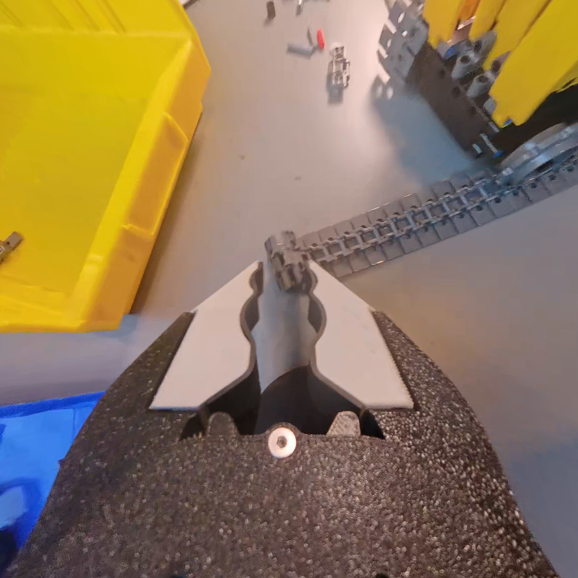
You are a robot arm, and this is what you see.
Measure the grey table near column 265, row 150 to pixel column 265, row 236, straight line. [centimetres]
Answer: It's about 7.4 centimetres.
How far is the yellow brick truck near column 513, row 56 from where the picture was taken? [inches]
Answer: Roughly 4.3 inches from the viewpoint.
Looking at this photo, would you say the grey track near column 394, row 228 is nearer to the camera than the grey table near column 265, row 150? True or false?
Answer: true
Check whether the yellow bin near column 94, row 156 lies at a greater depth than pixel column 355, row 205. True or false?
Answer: true
